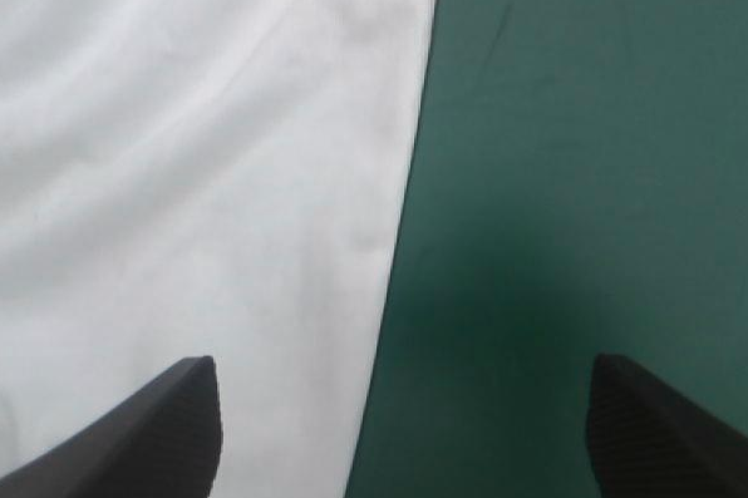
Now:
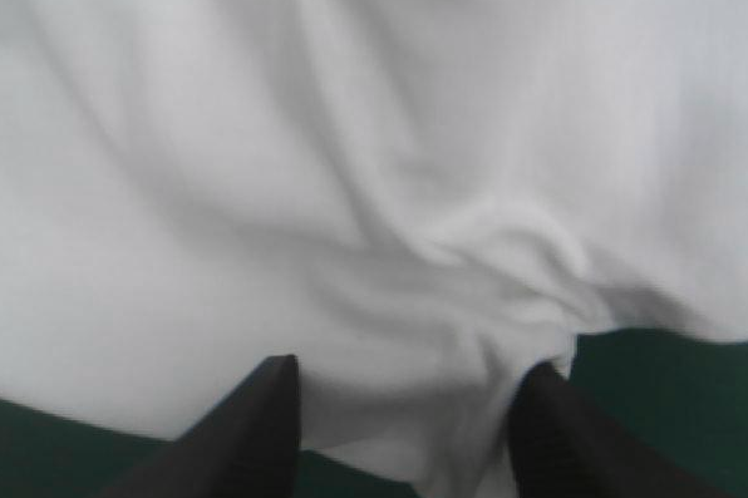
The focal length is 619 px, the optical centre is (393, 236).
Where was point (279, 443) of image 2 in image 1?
on the gripper
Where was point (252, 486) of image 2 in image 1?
on the gripper
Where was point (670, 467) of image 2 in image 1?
on the gripper
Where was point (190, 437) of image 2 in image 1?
on the gripper
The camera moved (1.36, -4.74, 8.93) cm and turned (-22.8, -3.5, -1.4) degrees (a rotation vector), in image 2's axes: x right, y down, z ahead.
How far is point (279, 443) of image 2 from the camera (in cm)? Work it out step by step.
Same point in image 1: it moves with the camera, so can't triangulate
Depth by eye ≈ 10.6 cm
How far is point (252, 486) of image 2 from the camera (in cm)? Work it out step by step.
Same point in image 1: it moves with the camera, so can't triangulate
Depth by eye ≈ 9.2 cm
